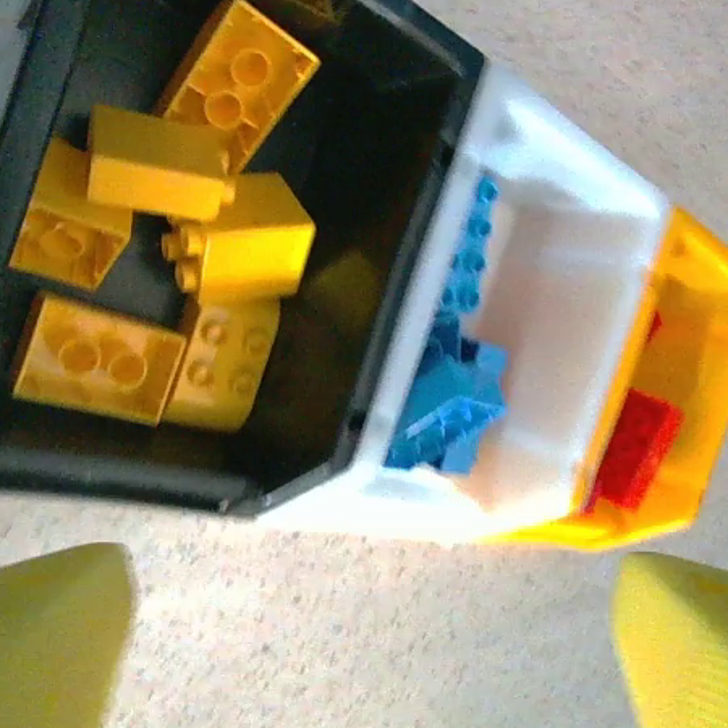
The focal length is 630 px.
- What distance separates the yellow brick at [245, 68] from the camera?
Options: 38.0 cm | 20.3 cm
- 20.3 cm
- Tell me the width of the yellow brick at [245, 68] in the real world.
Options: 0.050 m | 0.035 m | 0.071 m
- 0.035 m
